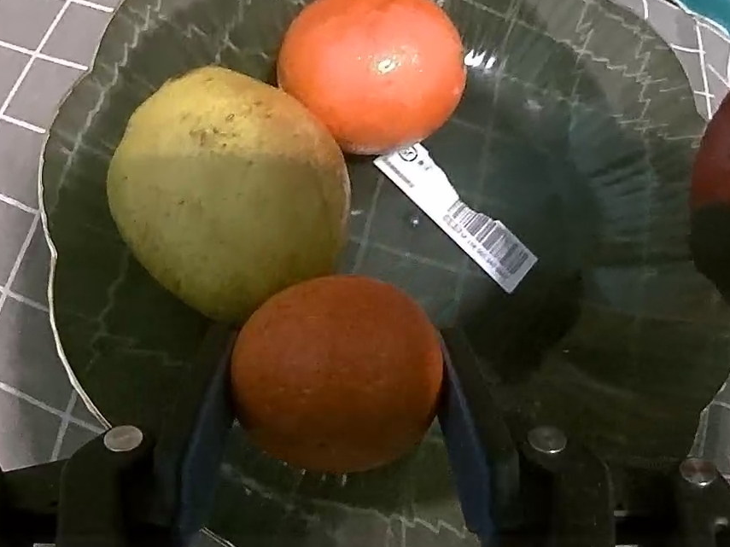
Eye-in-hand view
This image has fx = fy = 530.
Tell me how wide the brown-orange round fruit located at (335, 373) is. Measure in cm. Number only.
4.0
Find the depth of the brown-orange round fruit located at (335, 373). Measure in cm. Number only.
9.0
